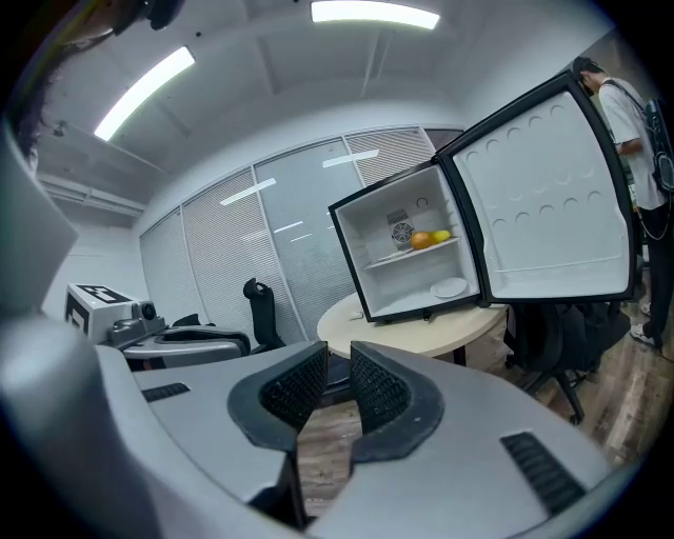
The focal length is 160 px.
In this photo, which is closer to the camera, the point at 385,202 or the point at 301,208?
the point at 385,202

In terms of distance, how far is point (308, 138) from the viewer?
62.46 inches

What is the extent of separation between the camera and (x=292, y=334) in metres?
1.54

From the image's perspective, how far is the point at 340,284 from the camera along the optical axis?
1.56 m

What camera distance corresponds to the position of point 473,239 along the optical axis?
0.35 meters

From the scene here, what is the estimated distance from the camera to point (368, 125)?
161.8cm

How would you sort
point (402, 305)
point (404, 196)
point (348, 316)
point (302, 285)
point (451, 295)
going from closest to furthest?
point (451, 295) → point (402, 305) → point (404, 196) → point (348, 316) → point (302, 285)

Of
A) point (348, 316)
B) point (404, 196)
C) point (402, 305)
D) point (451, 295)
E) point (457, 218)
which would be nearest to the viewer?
point (457, 218)

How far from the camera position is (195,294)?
151.6 cm

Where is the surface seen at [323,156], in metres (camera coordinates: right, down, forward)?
(-0.165, -1.265, 1.609)

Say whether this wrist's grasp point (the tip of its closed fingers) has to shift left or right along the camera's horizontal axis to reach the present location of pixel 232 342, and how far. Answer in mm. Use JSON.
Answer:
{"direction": "left", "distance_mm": 75}

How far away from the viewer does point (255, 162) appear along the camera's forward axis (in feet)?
5.06

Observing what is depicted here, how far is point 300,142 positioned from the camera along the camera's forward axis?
62.29 inches

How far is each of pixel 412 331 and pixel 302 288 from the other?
4.090 ft

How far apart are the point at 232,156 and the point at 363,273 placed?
222.5cm

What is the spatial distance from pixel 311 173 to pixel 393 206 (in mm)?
1331

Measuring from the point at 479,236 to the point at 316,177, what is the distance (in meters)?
1.66

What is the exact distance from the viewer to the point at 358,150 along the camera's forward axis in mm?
1635

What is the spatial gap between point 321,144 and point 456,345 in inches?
84.41

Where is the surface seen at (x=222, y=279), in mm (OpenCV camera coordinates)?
(-1275, 144, 1532)

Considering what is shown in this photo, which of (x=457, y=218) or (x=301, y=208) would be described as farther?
(x=301, y=208)

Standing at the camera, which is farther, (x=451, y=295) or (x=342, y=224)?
(x=342, y=224)

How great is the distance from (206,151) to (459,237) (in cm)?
288.4

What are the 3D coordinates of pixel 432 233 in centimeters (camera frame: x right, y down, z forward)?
(32.9, -11.6, 50.3)

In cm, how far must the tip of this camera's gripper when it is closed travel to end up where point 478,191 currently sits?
47.0

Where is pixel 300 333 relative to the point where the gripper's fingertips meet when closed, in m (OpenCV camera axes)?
(-0.380, 0.636, 1.441)

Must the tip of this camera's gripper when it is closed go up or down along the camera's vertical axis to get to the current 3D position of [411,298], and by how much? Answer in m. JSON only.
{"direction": "down", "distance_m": 0.069}
